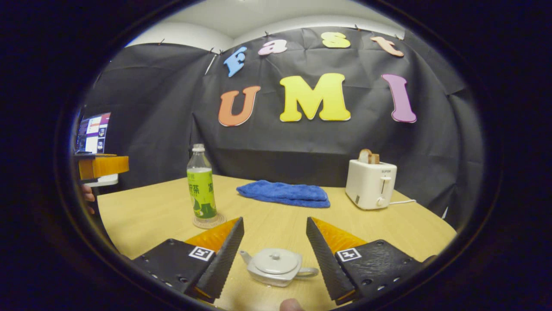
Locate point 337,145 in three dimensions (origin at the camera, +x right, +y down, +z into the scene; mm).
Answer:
(278, -54, 570)

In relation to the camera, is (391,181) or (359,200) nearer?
(391,181)

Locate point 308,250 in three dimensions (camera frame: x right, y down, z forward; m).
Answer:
(0.062, 0.205, 0.198)

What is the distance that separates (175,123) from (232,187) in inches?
27.95

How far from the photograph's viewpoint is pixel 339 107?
0.559 meters

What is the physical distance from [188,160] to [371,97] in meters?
1.251

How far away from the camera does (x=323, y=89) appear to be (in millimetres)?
585

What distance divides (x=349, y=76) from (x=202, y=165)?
0.770 m

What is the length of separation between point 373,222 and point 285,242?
0.806 ft

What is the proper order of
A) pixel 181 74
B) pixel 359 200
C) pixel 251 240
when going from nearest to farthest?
pixel 251 240 → pixel 359 200 → pixel 181 74

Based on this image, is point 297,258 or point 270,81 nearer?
point 297,258

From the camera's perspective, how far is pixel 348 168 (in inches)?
21.98

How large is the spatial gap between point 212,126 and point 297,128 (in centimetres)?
58.0

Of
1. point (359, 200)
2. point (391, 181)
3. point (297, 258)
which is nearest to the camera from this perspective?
point (297, 258)

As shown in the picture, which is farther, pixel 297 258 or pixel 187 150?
pixel 187 150

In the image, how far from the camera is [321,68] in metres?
0.582

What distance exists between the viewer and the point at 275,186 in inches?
22.31

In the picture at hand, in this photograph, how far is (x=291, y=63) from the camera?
652mm

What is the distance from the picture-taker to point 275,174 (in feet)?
2.273

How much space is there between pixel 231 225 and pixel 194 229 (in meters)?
0.222

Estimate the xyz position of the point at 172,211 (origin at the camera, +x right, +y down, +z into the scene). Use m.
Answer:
(-0.313, 0.188, 0.290)

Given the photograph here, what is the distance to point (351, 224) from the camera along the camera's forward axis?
0.277 metres

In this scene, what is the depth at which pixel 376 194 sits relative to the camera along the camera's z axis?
1.044 feet
